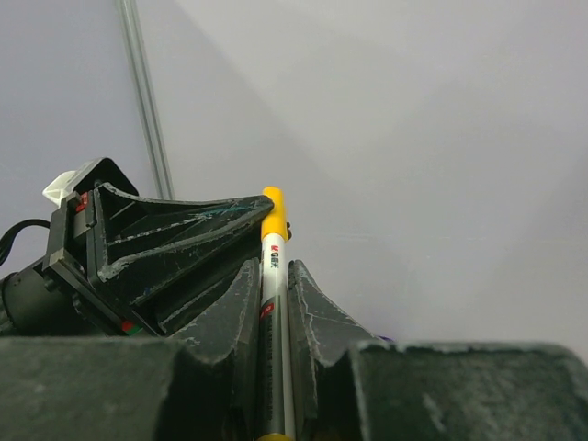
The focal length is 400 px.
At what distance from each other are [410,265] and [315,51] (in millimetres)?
436

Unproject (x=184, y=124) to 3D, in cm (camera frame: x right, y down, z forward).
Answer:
(-25.2, -22.0, 90.1)

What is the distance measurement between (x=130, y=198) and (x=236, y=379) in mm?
180

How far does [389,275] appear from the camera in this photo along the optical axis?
78.9 centimetres

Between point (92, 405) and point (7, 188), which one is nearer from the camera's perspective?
point (92, 405)

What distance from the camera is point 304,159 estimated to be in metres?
0.80

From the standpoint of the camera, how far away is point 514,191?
0.65 metres

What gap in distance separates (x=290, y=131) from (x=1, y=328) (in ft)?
2.17

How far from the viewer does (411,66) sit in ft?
2.17

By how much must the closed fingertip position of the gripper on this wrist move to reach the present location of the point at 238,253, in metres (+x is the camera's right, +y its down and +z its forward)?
(-0.021, -0.001, 0.046)

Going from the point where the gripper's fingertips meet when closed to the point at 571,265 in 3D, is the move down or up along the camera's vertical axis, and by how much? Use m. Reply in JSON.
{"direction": "down", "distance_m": 0.055}

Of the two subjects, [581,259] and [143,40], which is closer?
[581,259]

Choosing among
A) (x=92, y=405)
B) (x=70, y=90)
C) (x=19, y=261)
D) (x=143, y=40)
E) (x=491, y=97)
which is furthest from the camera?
(x=143, y=40)

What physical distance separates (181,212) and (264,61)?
0.64m

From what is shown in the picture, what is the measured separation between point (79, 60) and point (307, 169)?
0.51 metres

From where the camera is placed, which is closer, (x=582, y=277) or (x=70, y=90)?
(x=582, y=277)

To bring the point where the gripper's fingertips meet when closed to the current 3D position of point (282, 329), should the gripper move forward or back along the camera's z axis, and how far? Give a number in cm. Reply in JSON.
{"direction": "back", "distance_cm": 3.3}

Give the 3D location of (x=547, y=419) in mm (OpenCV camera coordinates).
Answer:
(19, 15, 30)

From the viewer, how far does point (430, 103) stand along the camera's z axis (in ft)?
2.18

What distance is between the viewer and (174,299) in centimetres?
19.0

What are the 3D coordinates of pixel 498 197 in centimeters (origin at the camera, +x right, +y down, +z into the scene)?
(33.5, -3.7, 66.2)

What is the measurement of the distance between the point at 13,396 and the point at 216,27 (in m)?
0.88

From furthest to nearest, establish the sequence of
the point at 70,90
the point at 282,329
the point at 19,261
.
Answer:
1. the point at 70,90
2. the point at 19,261
3. the point at 282,329

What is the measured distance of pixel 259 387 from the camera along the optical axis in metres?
0.10

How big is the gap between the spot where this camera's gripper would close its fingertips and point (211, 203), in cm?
7.4

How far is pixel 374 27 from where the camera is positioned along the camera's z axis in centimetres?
66.9

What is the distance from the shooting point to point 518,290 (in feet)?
2.27
